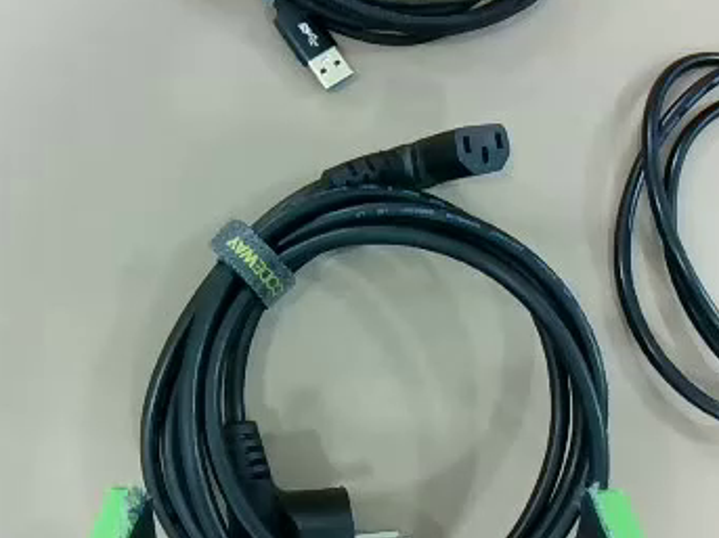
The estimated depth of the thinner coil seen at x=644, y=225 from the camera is 29 centimetres.
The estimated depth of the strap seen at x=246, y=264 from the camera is 22 centimetres.
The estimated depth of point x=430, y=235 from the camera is 24 centimetres.
